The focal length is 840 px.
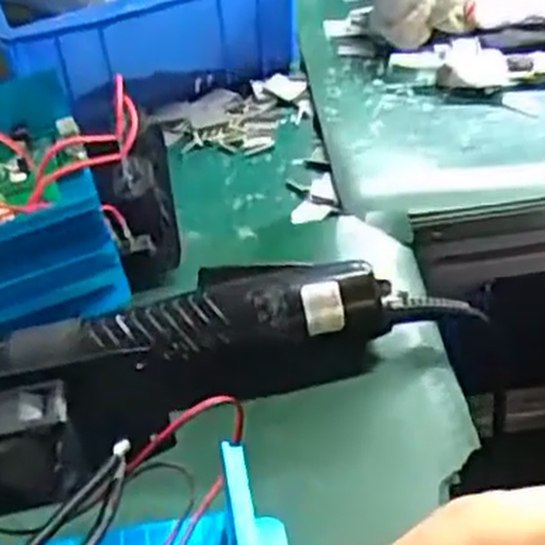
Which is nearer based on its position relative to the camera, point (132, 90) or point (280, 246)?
point (280, 246)

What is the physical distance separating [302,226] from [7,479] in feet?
0.756

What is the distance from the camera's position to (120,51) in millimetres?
505

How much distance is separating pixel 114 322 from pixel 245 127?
0.673 ft

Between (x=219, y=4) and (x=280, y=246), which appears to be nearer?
(x=280, y=246)

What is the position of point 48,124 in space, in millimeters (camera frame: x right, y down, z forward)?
(-132, -87, 490)

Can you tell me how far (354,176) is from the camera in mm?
498

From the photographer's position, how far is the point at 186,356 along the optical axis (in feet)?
1.201

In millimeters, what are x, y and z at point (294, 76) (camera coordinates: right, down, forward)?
(14, -132, 569)

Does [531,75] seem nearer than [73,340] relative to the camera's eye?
No

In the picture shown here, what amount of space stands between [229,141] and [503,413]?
0.715 metres

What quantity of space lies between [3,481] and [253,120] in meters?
0.320

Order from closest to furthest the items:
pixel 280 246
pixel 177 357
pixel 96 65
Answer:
pixel 177 357, pixel 280 246, pixel 96 65

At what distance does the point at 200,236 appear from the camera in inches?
18.36

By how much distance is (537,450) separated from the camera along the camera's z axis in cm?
110.7

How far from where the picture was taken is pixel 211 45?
21.50 inches

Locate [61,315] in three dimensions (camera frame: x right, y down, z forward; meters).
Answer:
(-0.108, 0.022, 0.426)

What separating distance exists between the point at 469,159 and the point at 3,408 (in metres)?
0.333

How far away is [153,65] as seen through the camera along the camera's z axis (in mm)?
523

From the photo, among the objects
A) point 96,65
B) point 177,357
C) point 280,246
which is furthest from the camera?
point 96,65

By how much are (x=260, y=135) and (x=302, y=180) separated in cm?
5.3

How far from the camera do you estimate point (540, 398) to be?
1088mm

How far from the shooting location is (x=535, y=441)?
3.639 feet
